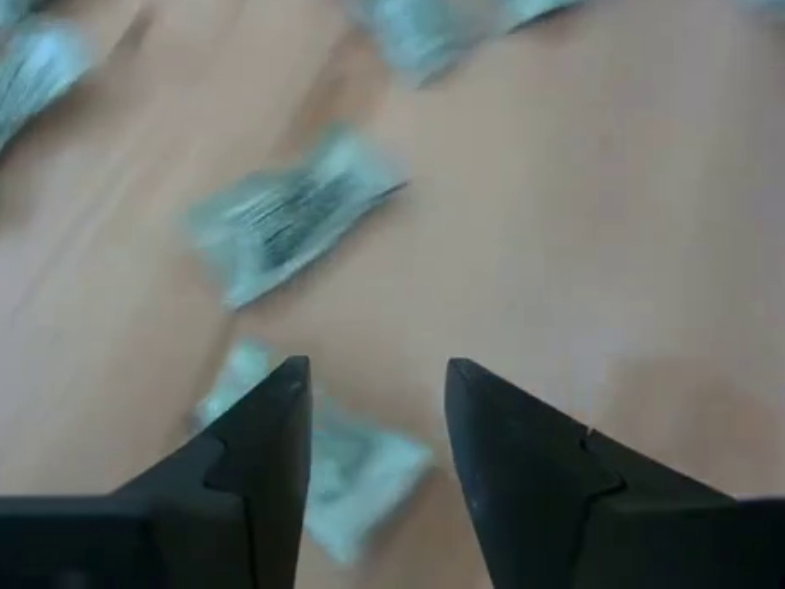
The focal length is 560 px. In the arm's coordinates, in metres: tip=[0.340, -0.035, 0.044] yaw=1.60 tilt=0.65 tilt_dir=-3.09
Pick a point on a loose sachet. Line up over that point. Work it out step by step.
Loose sachet: pixel (334, 469)
Going straight down, the gripper lands at: (370, 401)
Offset right in the picture ≈ -0.009 m
Offset up in the picture ≈ -0.017 m
Picture right, in the arm's axes = (cos(yaw), sin(yaw)) = (cos(1.60), sin(1.60)) = (-0.029, 1.000)
Picture up, in the arm's axes = (-sin(yaw), cos(yaw)) = (-1.000, -0.029)
Move = offset right × picture right + offset up × picture up = -0.009 × (-0.029, 1.000) + (-0.017) × (-1.000, -0.029) = (0.017, -0.009) m
New position = tip + move = (0.340, -0.035) + (0.017, -0.009) = (0.357, -0.044) m
Length of the move = √(0.017² + (-0.009)²) = 0.019 m
Lined up before moving (within 0.02 m)? 0.019 < 0.02, so yes
